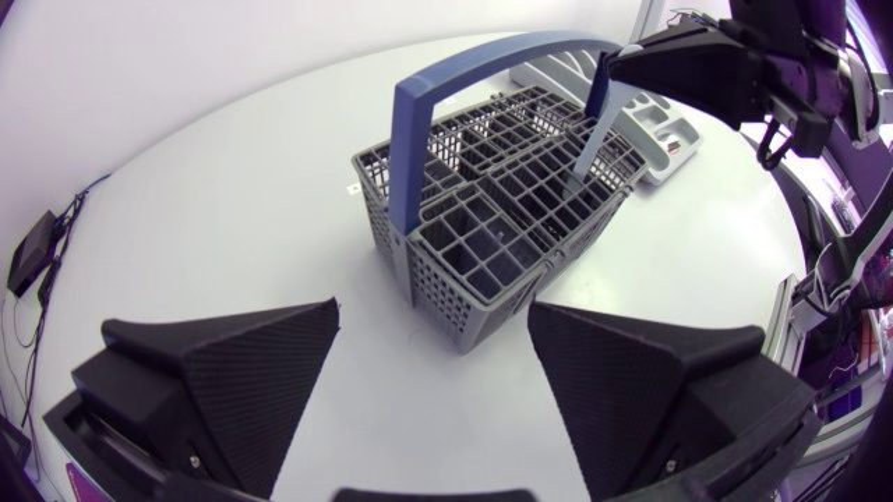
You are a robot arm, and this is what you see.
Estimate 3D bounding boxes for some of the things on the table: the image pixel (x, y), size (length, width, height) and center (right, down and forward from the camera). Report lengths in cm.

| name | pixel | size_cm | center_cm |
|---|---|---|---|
| gray dishwasher cutlery basket | [473, 212] | [21.4, 14.9, 21.7] | [5.0, -5.5, 23.0] |

